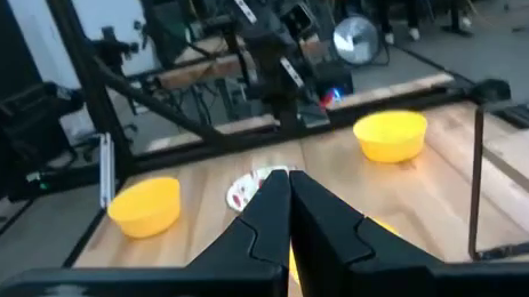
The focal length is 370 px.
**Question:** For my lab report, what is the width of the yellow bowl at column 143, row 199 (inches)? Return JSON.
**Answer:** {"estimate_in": 4.2}

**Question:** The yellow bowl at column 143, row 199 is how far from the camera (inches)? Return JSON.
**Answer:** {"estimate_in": 24.8}

